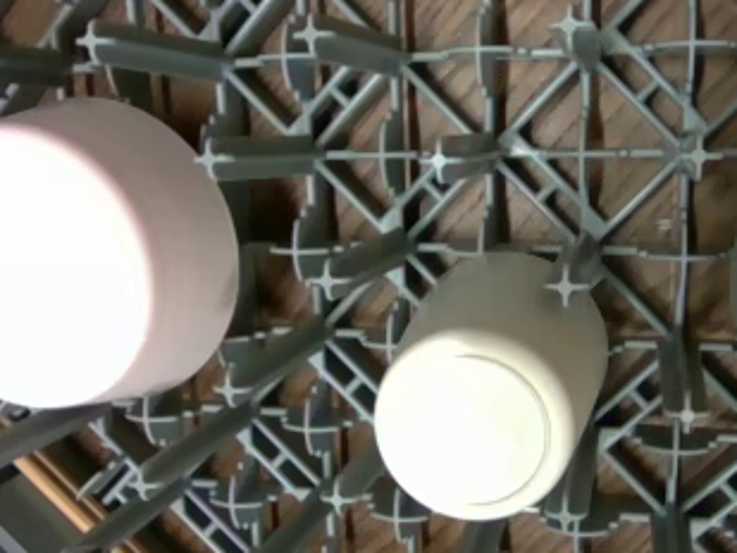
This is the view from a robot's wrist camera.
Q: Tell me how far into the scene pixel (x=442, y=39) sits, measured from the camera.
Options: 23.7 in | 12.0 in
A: 12.0 in
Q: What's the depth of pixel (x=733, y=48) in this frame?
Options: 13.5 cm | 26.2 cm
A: 26.2 cm
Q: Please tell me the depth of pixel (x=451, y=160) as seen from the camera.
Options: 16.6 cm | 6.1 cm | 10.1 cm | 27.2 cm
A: 27.2 cm
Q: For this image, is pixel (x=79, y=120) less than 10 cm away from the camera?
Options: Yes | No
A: No
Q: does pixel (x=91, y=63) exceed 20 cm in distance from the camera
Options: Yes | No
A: Yes
